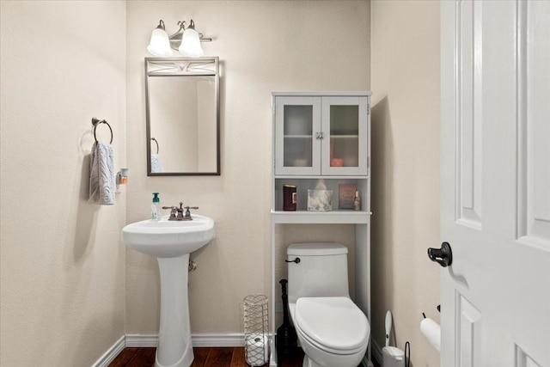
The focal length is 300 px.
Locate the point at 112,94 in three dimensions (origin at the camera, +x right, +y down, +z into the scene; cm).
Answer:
(-110, -60, 201)

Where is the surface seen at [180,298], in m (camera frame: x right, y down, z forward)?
(-0.60, 0.73, 1.90)

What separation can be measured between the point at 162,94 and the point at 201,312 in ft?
5.25

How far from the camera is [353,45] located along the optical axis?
2172mm

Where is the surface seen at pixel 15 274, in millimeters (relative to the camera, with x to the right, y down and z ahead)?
(-1117, 393, 1291)

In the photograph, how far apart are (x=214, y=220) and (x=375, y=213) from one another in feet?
3.73

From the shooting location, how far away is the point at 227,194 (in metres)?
2.17

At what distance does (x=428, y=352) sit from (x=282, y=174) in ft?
3.94

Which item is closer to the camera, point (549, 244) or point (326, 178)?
point (549, 244)

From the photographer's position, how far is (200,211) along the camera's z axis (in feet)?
7.13

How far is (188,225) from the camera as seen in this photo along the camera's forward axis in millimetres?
1946

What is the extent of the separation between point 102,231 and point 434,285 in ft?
6.23

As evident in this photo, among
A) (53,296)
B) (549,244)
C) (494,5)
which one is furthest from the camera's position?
(53,296)

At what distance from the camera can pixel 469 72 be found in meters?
0.69

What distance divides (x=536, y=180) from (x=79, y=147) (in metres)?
1.95

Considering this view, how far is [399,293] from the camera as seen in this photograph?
5.57 feet

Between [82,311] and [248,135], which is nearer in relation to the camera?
[82,311]

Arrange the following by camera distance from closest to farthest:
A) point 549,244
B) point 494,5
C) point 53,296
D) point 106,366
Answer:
point 549,244 → point 494,5 → point 53,296 → point 106,366

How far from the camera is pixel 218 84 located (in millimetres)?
2141

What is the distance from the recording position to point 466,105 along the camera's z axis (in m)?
0.71

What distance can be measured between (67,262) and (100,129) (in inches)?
32.3

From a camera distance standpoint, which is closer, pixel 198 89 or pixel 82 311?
pixel 82 311

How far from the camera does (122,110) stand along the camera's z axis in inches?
83.9
